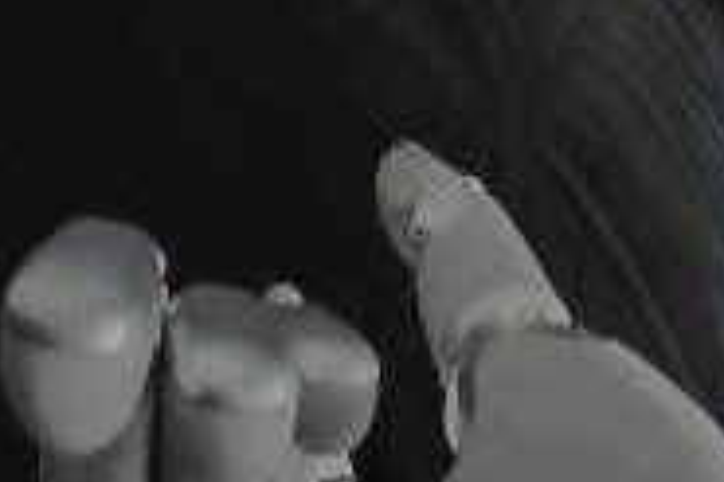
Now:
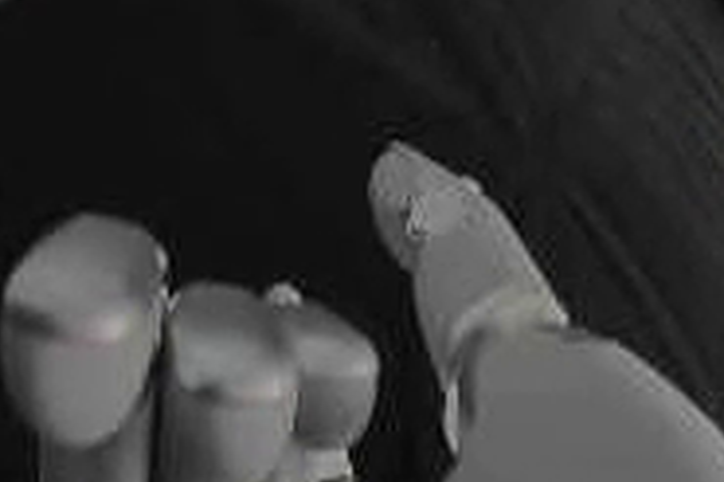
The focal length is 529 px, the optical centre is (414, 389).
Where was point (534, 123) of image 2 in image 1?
[515, 83]
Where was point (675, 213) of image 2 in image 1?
[655, 186]
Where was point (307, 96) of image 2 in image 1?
[282, 40]
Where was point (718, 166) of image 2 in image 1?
[701, 143]
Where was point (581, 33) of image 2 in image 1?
out of view
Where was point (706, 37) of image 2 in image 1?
[695, 14]
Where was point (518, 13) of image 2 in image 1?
out of view
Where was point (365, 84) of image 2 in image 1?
[344, 32]
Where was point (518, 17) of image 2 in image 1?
out of view
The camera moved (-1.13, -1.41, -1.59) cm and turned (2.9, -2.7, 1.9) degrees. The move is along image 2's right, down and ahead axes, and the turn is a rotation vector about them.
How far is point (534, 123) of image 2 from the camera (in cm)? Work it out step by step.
Same point in image 1: (515, 83)
Lens distortion: too large to triangulate
Estimated depth ≈ 106.5 cm
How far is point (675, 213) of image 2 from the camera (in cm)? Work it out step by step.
Same point in image 1: (655, 186)
Lens distortion: too large to triangulate
Estimated depth ≈ 135.8 cm
